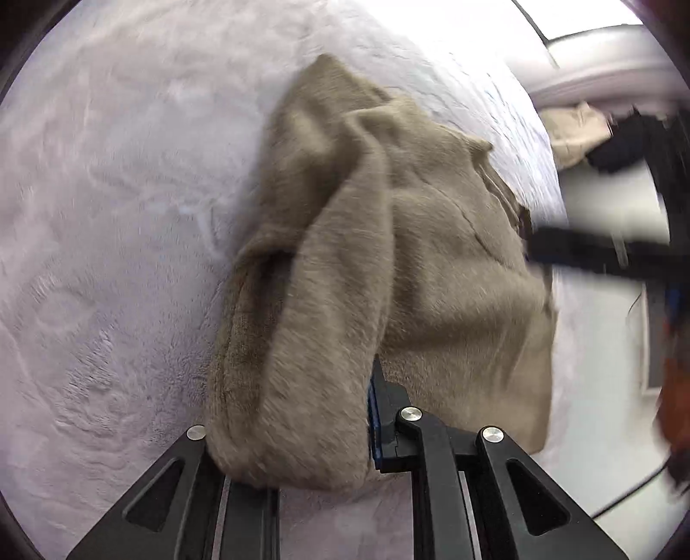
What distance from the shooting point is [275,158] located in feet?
0.422

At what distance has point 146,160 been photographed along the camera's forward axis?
0.279 ft

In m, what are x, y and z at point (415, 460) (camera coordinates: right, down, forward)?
(0.020, 0.051, 0.067)

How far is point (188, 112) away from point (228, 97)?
0.026m

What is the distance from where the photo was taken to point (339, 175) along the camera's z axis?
0.449 feet

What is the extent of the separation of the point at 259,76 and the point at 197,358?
0.553ft

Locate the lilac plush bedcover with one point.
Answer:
[108, 216]

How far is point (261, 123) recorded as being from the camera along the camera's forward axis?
0.120 metres

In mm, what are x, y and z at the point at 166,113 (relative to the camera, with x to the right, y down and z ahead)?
(-92, -90, 88)

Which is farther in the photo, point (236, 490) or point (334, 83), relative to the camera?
point (334, 83)

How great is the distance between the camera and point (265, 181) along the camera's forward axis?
130 mm

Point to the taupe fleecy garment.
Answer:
[388,241]

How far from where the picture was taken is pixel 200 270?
10.0 cm

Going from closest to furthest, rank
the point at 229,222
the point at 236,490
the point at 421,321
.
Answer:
the point at 236,490 < the point at 229,222 < the point at 421,321

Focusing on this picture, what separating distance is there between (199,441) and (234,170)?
0.115 m

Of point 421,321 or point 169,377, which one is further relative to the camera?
point 421,321

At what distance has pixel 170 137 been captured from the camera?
3.57 inches

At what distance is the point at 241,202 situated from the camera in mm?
113

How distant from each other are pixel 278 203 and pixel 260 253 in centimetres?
2.9
